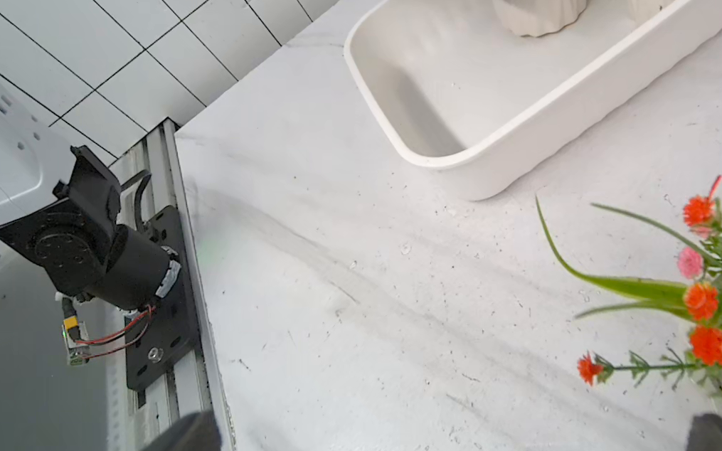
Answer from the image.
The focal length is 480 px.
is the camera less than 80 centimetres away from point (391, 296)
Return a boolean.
true
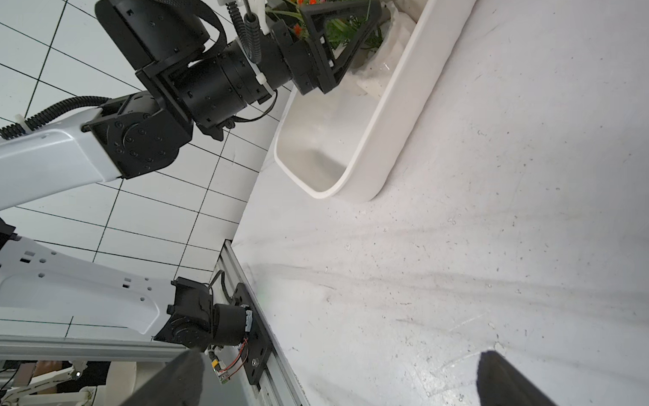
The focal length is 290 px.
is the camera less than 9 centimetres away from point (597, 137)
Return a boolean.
false
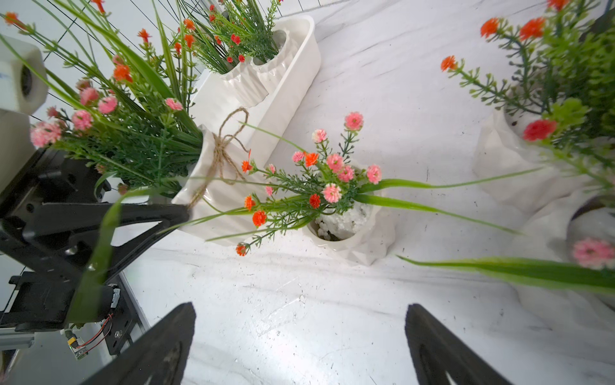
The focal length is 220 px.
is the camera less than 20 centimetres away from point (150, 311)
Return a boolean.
false
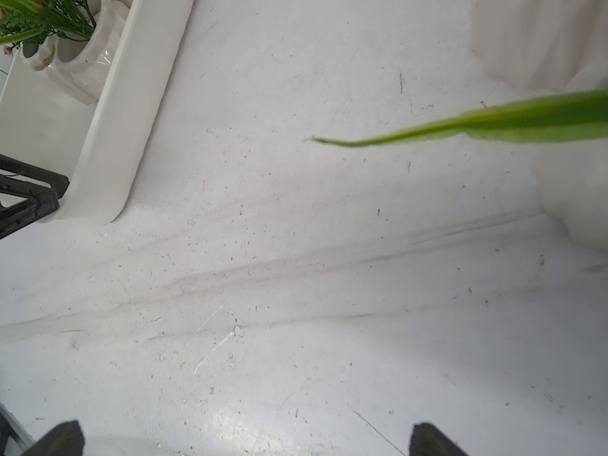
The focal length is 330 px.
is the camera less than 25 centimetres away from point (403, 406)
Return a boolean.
true
